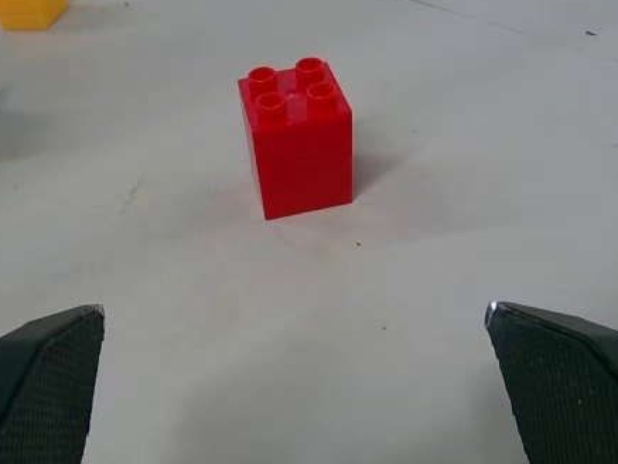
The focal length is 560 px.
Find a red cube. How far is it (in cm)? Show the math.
Position in the image: (299, 136)
Opposite edges: (288, 68), (317, 209)
Span in the image = √((317 - 288)² + (209 - 68)²) = 144 px
True span ≈ 4.5 cm
Depth = focal length · true span / span in the image = 560 · 4.5 / 144 = 17.5 cm
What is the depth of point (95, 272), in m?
0.17
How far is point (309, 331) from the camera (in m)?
0.15
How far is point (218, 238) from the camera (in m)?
0.18
